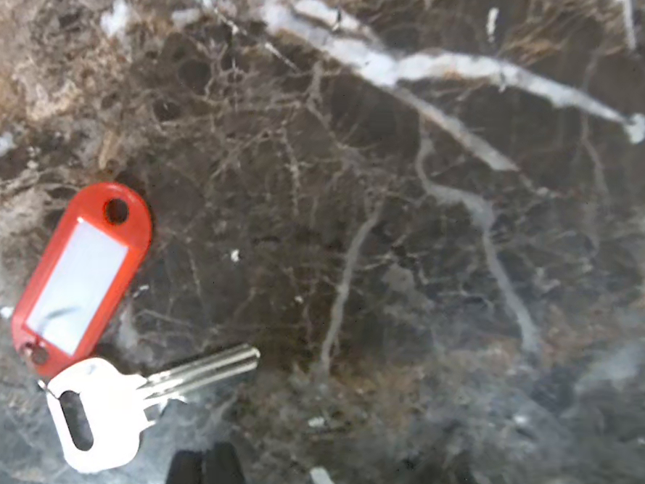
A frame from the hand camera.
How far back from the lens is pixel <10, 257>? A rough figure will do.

11 cm from the camera.

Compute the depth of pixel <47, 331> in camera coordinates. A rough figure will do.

I'd say 11 cm.

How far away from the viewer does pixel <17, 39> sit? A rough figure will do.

It's roughly 11 cm from the lens.

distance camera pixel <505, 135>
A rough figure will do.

11 cm from the camera.

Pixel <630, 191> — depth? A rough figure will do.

11 cm from the camera.

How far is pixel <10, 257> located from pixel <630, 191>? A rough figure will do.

roughly 14 cm

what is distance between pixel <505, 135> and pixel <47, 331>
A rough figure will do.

roughly 11 cm

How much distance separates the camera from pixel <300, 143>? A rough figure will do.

Close to 11 cm.

